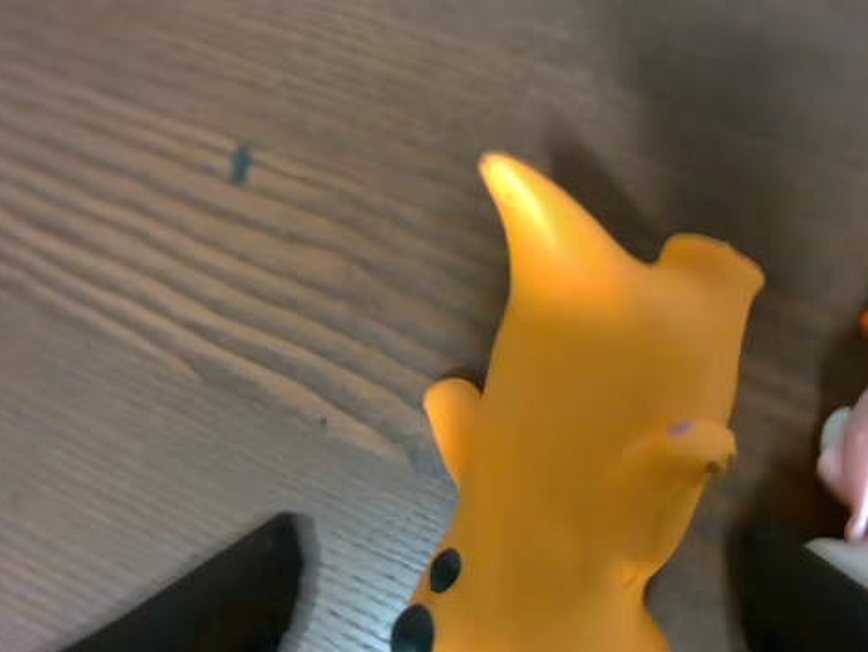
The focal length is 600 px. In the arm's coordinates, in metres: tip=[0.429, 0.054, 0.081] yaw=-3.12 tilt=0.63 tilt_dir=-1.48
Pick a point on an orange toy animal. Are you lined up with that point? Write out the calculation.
Orange toy animal: pixel (588, 444)
Going straight down, the gripper lands at: (511, 519)
Gap right in the image ≈ 0.016 m
Gap up in the image ≈ 0.017 m
Image right, in the arm's axes = (cos(yaw), sin(yaw)) = (cos(-3.12), sin(-3.12)) = (-1.000, -0.022)
Image up, in the arm's axes = (-sin(yaw), cos(yaw)) = (0.022, -1.000)
Move = gap right × image right + gap up × image up = 0.016 × (-1.000, -0.022) + 0.017 × (0.022, -1.000) = (-0.016, -0.017) m
Goal = tip + move = (0.429, 0.054) + (-0.016, -0.017) = (0.413, 0.037) m
Length of the move = √((-0.016)² + (-0.017)²) = 0.023 m
Lined up (within 0.02 m)? 0.023 ≥ 0.02, so no
